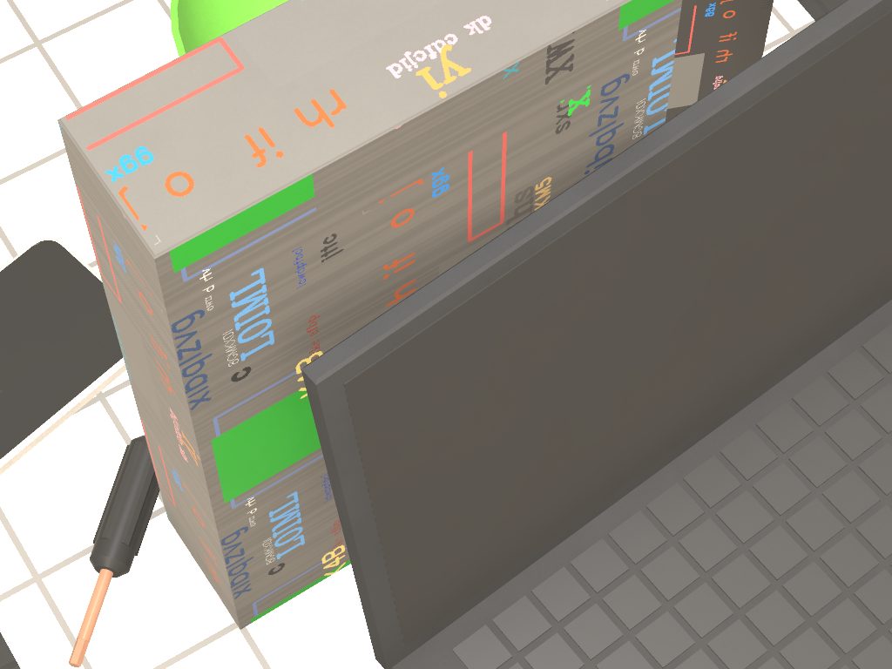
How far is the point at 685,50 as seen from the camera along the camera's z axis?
78.5 cm

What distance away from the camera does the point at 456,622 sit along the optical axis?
830 mm

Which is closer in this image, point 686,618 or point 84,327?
point 686,618

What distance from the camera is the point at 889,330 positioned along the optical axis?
0.89 m

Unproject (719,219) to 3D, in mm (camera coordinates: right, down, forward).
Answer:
(94, -40, 762)

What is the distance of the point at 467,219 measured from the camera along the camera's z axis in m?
0.69

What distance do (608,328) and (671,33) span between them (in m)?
0.12

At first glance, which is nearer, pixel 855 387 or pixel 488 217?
pixel 488 217

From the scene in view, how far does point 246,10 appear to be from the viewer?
972 millimetres

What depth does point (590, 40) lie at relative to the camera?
0.65 meters

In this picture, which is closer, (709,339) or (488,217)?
(488,217)

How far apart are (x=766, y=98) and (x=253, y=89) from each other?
7.46 inches

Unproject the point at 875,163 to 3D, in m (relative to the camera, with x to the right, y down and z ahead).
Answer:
(0.157, -0.063, 0.810)

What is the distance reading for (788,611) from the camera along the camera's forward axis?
830mm

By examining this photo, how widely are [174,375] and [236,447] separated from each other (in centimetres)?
5.5

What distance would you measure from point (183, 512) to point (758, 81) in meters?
0.27

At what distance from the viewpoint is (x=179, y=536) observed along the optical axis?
2.824ft
